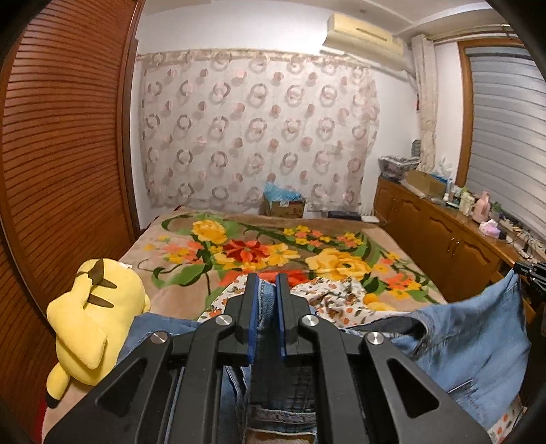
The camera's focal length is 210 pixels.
Q: In this picture, how far from the camera is the spot at pixel (249, 303)? Use inches.
A: around 3.5 inches
Q: In this picture, how far from the camera is the spot at pixel (330, 163)? Use inches.
A: around 74.3 inches
Q: In this picture, how far from the camera is the spot at pixel (99, 186)? Use inches.
A: around 26.3 inches
Q: In this picture, how far from the camera is the spot at pixel (319, 166)? Use inches.
A: around 74.8 inches
Q: In this picture, how far from the camera is the spot at pixel (295, 332)? Use inches.
A: around 2.8 inches
